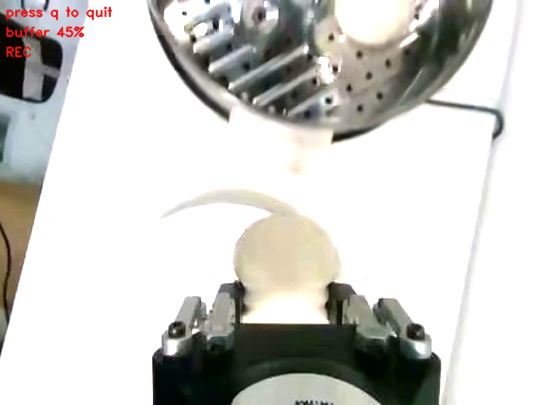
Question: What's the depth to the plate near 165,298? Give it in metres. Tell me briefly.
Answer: The camera is 0.456 m from the plate near 165,298.

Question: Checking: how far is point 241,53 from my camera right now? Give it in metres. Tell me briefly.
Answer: Around 0.334 m.

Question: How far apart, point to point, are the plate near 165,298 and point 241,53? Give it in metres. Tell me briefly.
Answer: I'd say 0.307 m.

